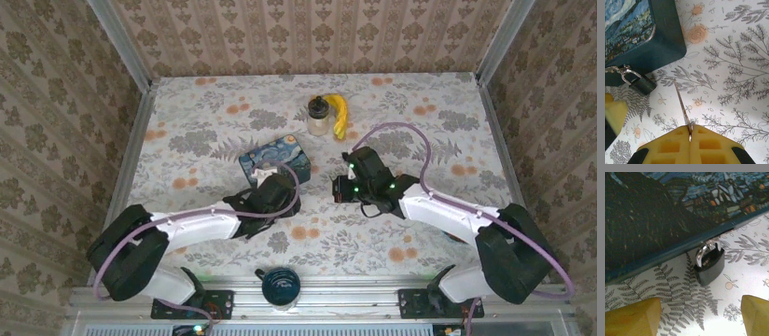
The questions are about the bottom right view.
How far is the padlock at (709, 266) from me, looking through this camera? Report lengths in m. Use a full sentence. The padlock at (709, 266) has a depth from the camera of 0.111 meters.
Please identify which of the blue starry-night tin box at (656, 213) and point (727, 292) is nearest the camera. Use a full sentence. Between the blue starry-night tin box at (656, 213) and point (727, 292), the one more in the foreground is the blue starry-night tin box at (656, 213).
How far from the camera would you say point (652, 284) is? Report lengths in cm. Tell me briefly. The camera sees point (652, 284) at a depth of 12.6 centimeters.
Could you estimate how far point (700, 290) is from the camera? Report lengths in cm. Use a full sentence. From the viewpoint of this photo, point (700, 290) is 13.4 centimeters away.
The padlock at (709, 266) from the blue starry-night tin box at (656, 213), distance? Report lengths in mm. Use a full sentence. Measured in 3D, the distance from the padlock at (709, 266) to the blue starry-night tin box at (656, 213) is 67 millimeters.
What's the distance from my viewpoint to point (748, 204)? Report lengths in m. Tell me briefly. The distance between the lens and point (748, 204) is 0.071 meters.
